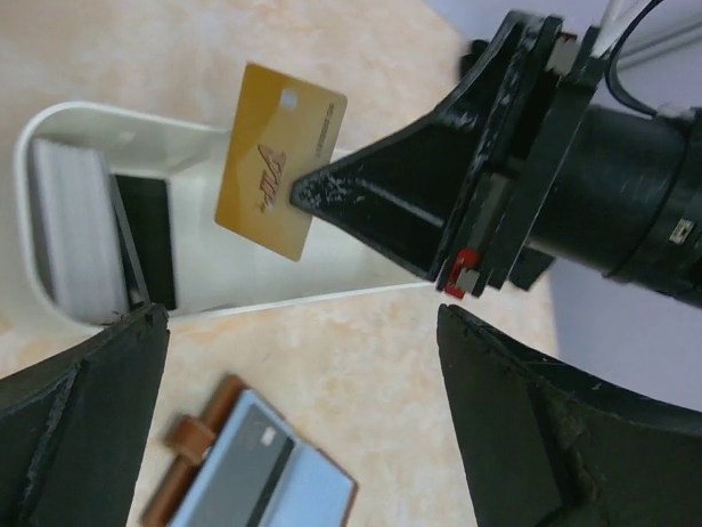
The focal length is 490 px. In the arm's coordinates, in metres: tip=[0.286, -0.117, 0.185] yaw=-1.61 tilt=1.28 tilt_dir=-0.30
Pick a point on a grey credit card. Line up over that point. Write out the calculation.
Grey credit card: at (251, 464)
Where the gripper would land: (94, 359)
Offset right in the picture: about 0.106 m
Offset up in the picture: about -0.060 m
Picture right, in the arm's axes = (cos(yaw), sin(yaw)) = (cos(-1.61), sin(-1.61)) = (-0.039, -0.999)
Picture up, in the arm's axes = (-sin(yaw), cos(yaw)) = (0.999, -0.039)
Move = offset right * picture right + offset up * picture up = 0.106 * (-0.039, -0.999) + (-0.060) * (0.999, -0.039) = (-0.064, -0.104) m
Target = tip + move = (0.286, -0.117) + (-0.064, -0.104) = (0.222, -0.221) m
Length of the move = sqrt((-0.064)^2 + (-0.104)^2) = 0.122 m
Already lined up (within 0.02 m)? 0.122 >= 0.02, so no
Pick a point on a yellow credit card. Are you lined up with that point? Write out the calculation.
Yellow credit card: at (291, 111)
Where the gripper would land: (94, 359)
Offset right in the picture: about 0.025 m
Offset up in the picture: about 0.102 m
Picture right, in the arm's axes = (cos(yaw), sin(yaw)) = (cos(-1.61), sin(-1.61)) = (-0.039, -0.999)
Picture up, in the arm's axes = (-sin(yaw), cos(yaw)) = (0.999, -0.039)
Move = offset right * picture right + offset up * picture up = 0.025 * (-0.039, -0.999) + 0.102 * (0.999, -0.039) = (0.101, -0.029) m
Target = tip + move = (0.286, -0.117) + (0.101, -0.029) = (0.387, -0.146) m
Length of the move = sqrt(0.101^2 + (-0.029)^2) = 0.105 m
Lined up (within 0.02 m)? 0.105 >= 0.02, so no
